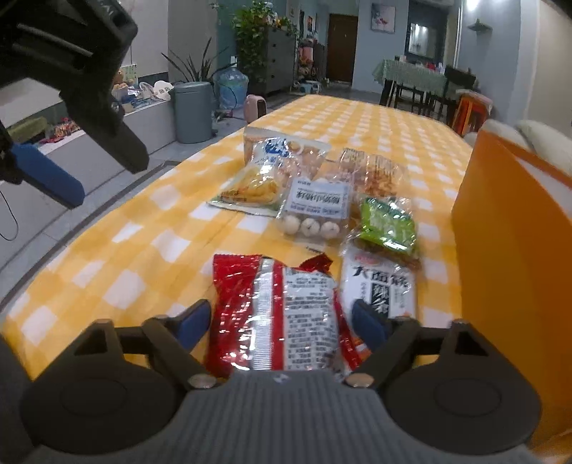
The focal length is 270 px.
**the spot at [148, 61] further from lens than the spot at [343, 290]
(yes/no)**
yes

**Estimate how far from the lens the spot at [238, 221] is. [centimetres] Roughly is fine. Digits only.**
24

**How far off is the spot at [343, 290] from the spot at [148, 61] in centimetres? Roughly is fine. Digits only.**
199

**What's the z-distance of the spot at [399, 86] from the camera in centimetres? Roughly is fine. Digits only.**
271

